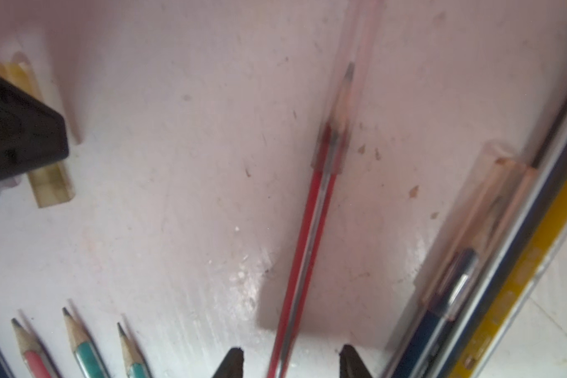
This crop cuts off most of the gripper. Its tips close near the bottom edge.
Prompt: The dark pencil located at (x=421, y=343) closer than 90 millimetres to the fingertips? Write 1 for yes and 0 for no.
Response: 1

Prompt: What left/right and up/down correction puts the red pencil located at (x=299, y=265) dead ahead of the jaws? (Unit: mm) A rough figure will do.
Response: right: 1, then up: 25

Prompt: How far ahead of the fingertips, in the direction they point, is the red pencil located at (x=299, y=265)? (Unit: mm) A rough figure will do. Leave out the unit.
Response: 18

